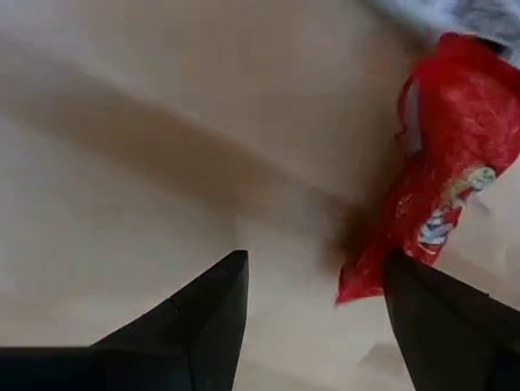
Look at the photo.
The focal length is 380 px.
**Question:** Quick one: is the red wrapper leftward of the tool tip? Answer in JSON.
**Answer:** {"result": false}

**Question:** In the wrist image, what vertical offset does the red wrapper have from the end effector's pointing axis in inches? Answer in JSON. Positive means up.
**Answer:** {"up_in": 1.9}

